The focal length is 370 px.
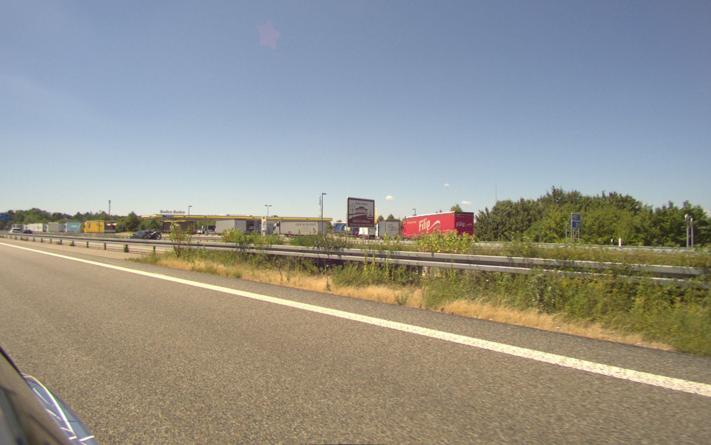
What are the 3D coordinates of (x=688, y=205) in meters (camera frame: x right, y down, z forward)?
(31.58, -1.39, 34.43)

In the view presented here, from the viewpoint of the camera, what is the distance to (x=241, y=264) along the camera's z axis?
41.5 ft

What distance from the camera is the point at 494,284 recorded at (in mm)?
6827

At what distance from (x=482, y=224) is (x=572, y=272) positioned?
4735 centimetres

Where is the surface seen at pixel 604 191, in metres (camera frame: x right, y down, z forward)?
(31.21, -3.56, 45.35)

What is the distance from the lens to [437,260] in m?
8.21

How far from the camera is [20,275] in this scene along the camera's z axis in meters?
11.8

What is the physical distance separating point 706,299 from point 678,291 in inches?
12.6

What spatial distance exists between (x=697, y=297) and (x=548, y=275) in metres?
1.94

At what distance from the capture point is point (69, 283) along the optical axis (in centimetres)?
990

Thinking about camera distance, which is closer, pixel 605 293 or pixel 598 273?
pixel 605 293

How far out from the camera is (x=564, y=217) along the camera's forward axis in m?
41.2

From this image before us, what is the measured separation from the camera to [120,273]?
11761 millimetres

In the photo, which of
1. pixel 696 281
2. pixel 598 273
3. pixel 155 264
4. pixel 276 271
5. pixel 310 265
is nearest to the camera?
pixel 696 281

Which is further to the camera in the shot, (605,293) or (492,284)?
(492,284)

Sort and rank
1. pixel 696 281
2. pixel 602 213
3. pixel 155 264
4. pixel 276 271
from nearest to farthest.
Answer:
pixel 696 281 → pixel 276 271 → pixel 155 264 → pixel 602 213

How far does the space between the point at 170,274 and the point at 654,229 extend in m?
41.2

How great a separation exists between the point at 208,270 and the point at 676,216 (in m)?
39.6

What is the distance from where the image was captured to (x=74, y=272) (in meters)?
12.3

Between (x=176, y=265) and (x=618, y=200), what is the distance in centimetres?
5051

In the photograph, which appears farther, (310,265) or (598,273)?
(310,265)

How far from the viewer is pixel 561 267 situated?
21.6ft

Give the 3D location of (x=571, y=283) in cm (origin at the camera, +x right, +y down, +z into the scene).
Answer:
(351, 95, 586)
